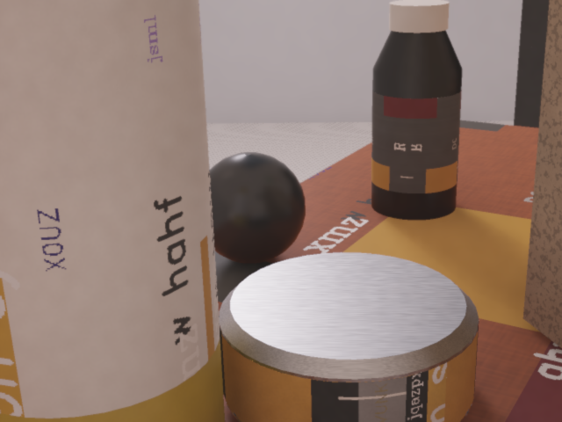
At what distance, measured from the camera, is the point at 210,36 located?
150.36 inches

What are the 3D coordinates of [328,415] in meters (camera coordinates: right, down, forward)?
(0.014, 0.059, 0.233)

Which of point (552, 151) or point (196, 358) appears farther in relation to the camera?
point (552, 151)

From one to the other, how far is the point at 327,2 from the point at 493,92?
88.9 centimetres

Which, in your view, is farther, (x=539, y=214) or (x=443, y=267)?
(x=443, y=267)

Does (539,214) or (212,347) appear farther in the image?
(539,214)

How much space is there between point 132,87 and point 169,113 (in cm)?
1.3

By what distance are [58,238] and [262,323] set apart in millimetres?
87

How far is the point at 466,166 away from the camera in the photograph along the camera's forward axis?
0.514 metres

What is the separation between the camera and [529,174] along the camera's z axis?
0.495m

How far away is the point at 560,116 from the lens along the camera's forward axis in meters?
0.278

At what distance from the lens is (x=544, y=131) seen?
0.288 m

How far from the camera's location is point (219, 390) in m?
0.236

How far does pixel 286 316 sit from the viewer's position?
0.257 meters

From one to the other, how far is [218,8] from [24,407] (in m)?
3.714

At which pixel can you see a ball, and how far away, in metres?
(255, 207), 0.352 metres

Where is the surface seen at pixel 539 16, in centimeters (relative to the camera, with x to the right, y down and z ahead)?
(28.2, -21.2, 88.4)

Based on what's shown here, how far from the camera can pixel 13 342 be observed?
193 mm
